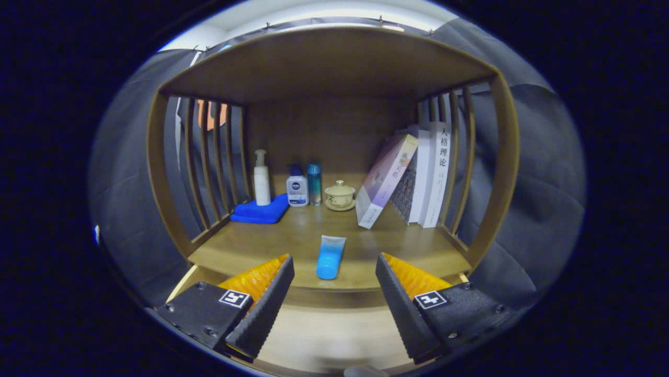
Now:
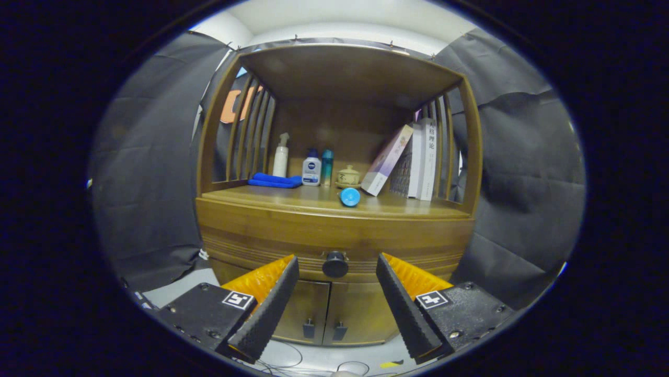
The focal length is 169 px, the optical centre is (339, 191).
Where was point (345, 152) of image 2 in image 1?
[334, 161]
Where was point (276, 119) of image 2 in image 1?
[247, 129]
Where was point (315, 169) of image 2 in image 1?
[301, 189]
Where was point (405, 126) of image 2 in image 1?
[408, 137]
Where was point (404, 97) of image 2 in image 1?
[405, 88]
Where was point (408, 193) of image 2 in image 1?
[409, 220]
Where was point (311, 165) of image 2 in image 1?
[296, 185]
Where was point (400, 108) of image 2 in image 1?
[399, 97]
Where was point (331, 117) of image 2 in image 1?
[311, 119]
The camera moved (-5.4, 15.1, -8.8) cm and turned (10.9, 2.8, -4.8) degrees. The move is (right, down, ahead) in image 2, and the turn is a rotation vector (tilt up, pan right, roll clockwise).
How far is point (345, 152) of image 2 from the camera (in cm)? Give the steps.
Match in image 1: (334, 161)
Lens distortion: too large to triangulate
Depth ≈ 57.5 cm
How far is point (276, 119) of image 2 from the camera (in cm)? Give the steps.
Match in image 1: (247, 129)
Lens distortion: too large to triangulate
Depth ≈ 54.9 cm
